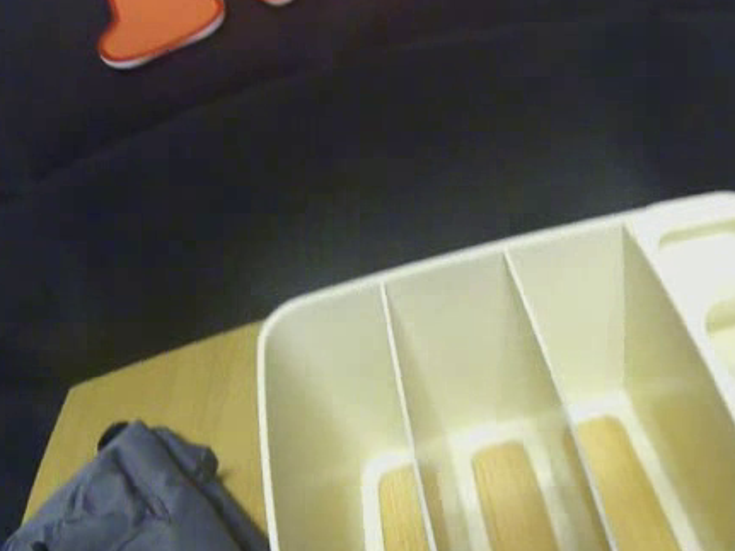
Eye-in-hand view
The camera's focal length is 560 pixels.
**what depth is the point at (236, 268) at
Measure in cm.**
59.9 centimeters

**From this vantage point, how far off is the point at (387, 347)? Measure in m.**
0.374 meters

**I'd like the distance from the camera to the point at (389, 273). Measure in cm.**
34.8 centimeters

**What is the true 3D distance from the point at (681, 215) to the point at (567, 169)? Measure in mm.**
252 millimeters

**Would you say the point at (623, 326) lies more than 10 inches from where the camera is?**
yes

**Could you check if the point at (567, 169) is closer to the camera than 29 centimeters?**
no

